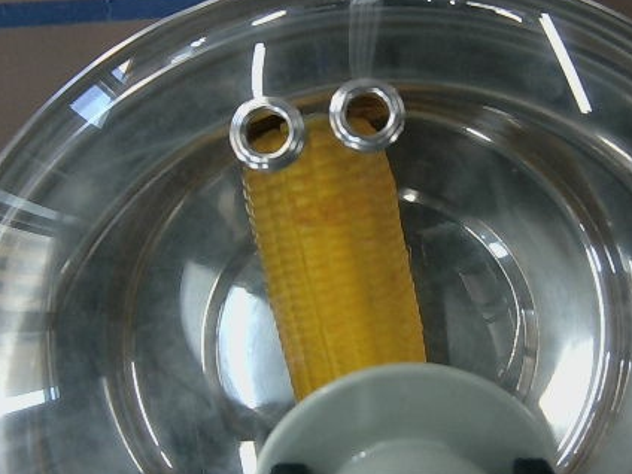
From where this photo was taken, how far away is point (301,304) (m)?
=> Relative to the camera, point (301,304) sits at a depth of 0.226 m.
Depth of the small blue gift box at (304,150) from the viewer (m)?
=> The camera can't see the small blue gift box from here.
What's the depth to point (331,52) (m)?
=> Looking through the camera, point (331,52) is about 0.183 m away.
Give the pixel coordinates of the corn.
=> (330,273)
